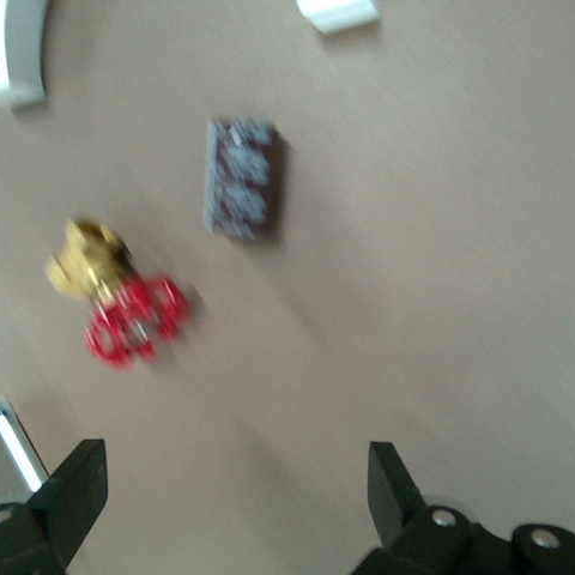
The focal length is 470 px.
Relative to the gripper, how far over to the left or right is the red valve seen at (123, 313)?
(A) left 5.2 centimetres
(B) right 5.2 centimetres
(A)
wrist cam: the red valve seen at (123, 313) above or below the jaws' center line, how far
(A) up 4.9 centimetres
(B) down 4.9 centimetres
(A)
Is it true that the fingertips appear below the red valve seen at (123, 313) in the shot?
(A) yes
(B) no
(A)
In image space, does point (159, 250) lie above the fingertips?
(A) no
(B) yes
(B)
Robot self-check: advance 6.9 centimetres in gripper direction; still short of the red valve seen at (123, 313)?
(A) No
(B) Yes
(A)
